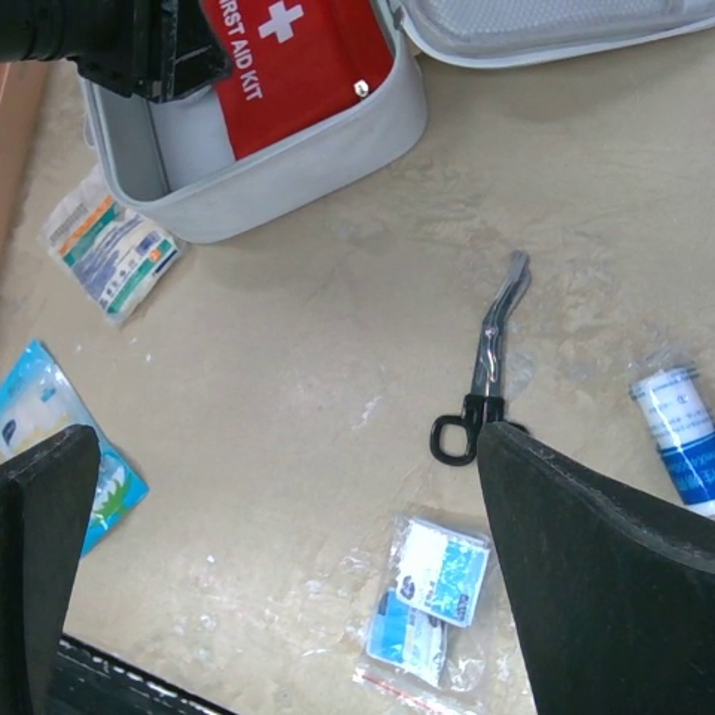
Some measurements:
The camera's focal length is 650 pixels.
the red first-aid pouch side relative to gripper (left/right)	right
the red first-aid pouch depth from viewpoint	18.9 inches
